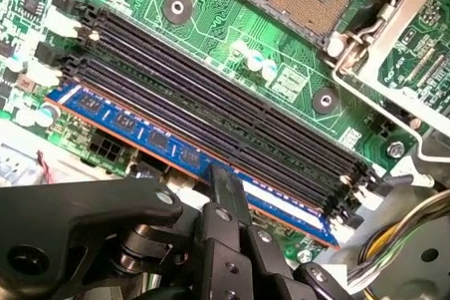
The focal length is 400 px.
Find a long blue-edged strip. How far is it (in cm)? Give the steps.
Location: (134, 130)
Edges: (57, 88), (331, 233)
Apparent size = √((331 - 57)² + (233 - 88)²) = 310 px
Real size ≈ 13.2 cm
Distance from the camera = focal length × real size / apparent size = 400 × 13.2 / 310 = 17.0 cm
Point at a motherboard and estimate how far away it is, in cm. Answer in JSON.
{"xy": [151, 68], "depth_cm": 16.4}
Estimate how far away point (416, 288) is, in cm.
24.2
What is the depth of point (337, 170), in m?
0.186
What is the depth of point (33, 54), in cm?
16.5
